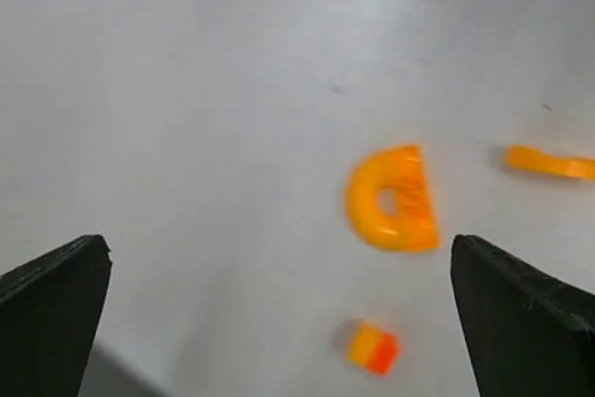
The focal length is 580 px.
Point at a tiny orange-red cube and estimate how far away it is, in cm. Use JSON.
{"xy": [371, 346], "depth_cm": 25.8}
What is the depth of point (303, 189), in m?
0.274
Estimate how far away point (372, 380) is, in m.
0.274
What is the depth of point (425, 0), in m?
0.264
